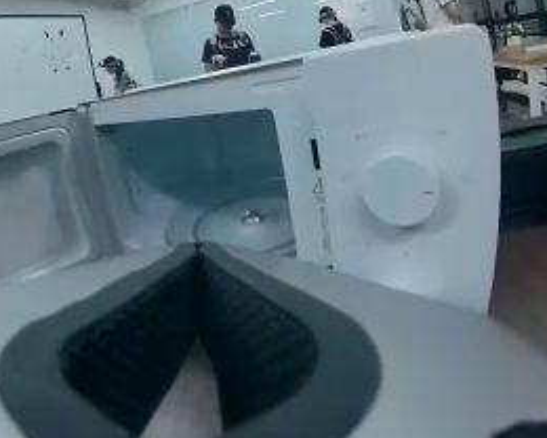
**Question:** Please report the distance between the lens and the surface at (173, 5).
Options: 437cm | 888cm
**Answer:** 437cm

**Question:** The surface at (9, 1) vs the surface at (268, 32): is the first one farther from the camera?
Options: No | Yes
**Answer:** No

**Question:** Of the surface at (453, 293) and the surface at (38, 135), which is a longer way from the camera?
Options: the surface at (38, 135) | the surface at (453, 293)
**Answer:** the surface at (38, 135)

